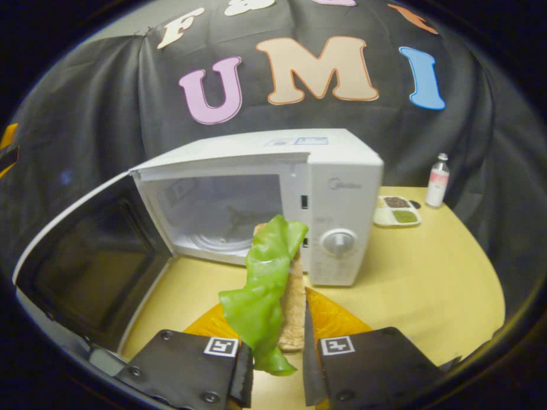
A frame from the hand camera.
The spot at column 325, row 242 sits 0.250 m from the camera.
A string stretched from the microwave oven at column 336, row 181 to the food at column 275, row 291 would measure 0.151 m.
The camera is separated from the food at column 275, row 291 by 0.097 m.
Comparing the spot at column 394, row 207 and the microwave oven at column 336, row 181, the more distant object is the spot at column 394, row 207.
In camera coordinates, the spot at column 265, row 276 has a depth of 0.107 m.
